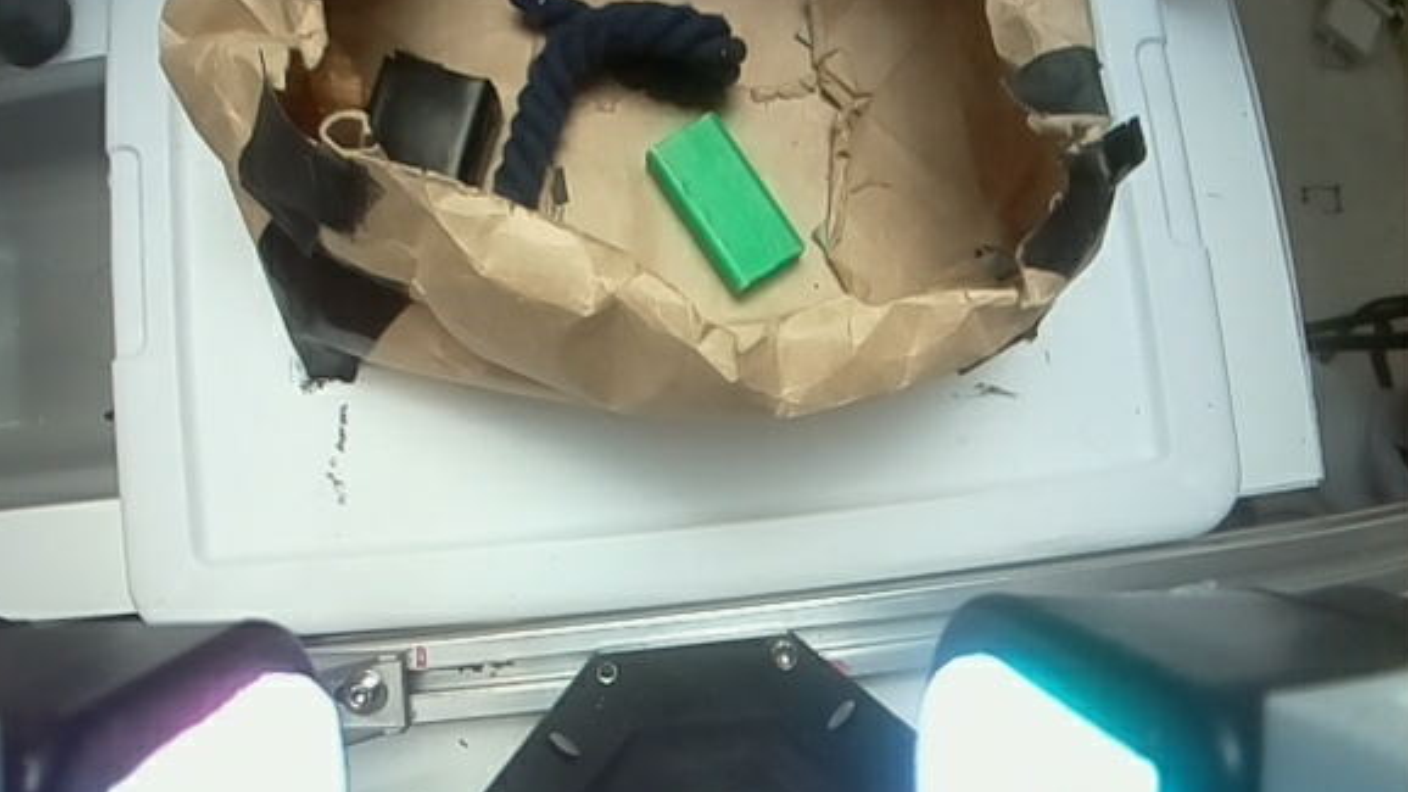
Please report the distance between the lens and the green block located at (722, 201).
It's about 285 mm away.
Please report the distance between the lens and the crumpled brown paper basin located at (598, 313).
It's about 179 mm away.
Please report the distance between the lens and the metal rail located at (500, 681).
It's about 288 mm away.
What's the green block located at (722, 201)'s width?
32 mm, roughly.
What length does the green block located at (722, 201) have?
About 63 mm.
